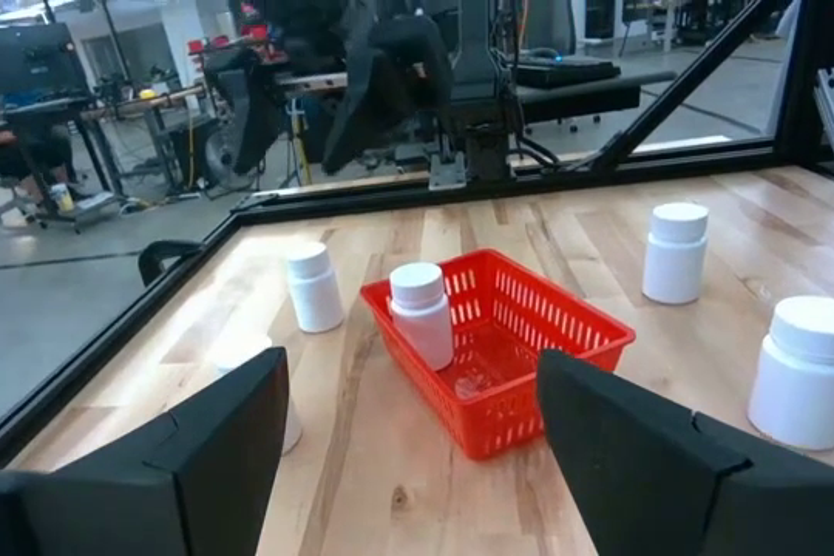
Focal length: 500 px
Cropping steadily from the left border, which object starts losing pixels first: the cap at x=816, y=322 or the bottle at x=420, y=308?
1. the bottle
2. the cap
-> 1
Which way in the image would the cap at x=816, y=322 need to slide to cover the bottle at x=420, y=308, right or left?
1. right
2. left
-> 2
